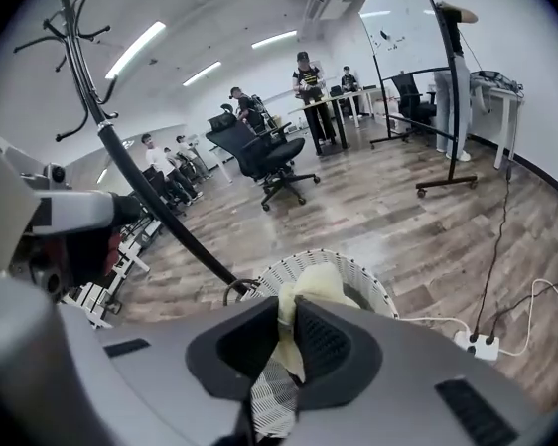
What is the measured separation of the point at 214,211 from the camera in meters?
2.112

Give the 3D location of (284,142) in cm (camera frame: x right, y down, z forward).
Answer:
(5.1, -86.0, 150.0)

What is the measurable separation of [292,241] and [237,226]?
0.699 meters

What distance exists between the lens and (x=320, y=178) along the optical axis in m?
1.568

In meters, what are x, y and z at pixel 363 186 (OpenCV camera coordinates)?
(0.724, -0.318, 1.162)

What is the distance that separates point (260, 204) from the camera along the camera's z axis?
1673 millimetres

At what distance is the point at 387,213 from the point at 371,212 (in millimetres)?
107

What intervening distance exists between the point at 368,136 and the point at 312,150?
0.987 metres

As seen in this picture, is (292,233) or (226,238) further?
(226,238)

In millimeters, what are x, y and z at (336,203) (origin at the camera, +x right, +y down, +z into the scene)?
(455, -160, 1148)

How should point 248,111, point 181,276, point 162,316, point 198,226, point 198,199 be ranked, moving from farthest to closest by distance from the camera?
point 198,199 > point 248,111 > point 198,226 > point 181,276 > point 162,316

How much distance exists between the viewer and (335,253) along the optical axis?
379 millimetres

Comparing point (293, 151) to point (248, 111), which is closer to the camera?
point (293, 151)

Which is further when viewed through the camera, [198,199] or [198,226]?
[198,199]

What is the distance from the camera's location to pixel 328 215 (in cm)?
108.9

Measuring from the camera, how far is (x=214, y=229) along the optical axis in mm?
1678

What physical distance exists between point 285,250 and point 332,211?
467 millimetres

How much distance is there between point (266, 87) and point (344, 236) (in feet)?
17.946

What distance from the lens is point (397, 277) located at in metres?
0.566

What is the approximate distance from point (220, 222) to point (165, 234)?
1518 millimetres

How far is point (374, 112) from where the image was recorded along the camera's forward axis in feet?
7.909

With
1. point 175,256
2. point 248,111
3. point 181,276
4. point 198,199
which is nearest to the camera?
point 181,276

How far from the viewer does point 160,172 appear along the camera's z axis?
2090 millimetres
